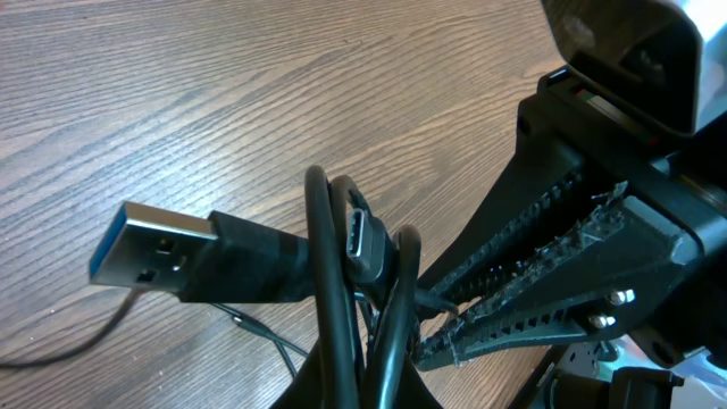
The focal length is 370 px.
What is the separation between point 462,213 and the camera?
1.599ft

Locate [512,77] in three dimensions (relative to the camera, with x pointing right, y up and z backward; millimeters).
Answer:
(245, 210, -608)

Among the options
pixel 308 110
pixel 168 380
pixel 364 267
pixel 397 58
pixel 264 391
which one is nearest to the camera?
pixel 364 267

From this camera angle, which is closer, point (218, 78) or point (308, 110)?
point (218, 78)

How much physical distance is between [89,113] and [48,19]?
80mm

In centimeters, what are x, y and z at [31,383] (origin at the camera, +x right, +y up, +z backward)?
(-22.6, -12.1, -24.8)

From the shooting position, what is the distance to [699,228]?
3.51 inches

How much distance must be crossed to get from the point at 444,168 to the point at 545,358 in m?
0.300

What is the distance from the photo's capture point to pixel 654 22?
0.229ft

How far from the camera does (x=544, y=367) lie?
0.495 m

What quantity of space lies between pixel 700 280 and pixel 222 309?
30.7 centimetres

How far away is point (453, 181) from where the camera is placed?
19.32 inches

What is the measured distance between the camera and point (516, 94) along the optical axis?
1.980 feet

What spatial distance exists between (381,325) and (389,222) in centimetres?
34.7

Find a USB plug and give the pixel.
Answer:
(153, 256)

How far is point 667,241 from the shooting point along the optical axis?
0.090 meters

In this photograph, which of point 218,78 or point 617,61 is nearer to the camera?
point 617,61

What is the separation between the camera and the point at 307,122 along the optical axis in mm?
396
